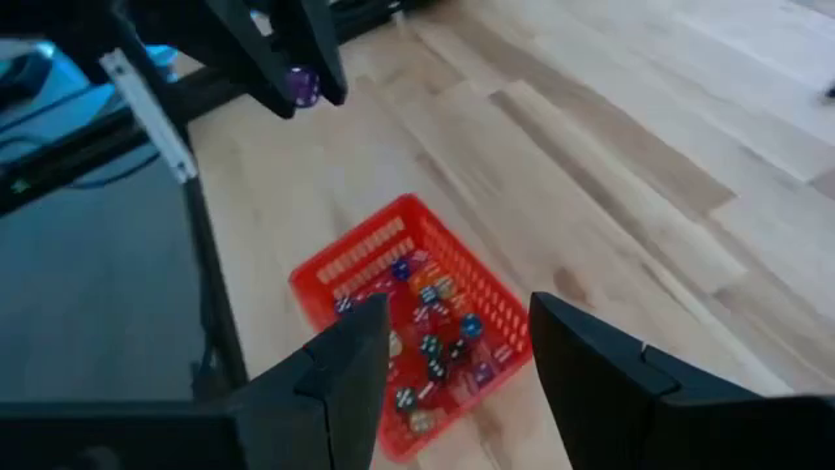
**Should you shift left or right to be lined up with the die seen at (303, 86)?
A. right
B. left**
B

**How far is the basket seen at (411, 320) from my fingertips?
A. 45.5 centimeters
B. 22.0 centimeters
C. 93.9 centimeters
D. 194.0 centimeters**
B

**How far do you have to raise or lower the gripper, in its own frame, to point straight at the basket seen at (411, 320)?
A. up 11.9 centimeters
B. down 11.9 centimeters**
B

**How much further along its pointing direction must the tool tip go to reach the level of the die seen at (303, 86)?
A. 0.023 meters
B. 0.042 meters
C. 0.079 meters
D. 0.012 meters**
C

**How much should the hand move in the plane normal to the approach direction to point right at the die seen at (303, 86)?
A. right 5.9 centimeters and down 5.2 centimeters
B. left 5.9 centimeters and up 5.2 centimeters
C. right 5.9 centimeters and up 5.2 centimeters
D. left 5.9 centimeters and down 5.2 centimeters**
B

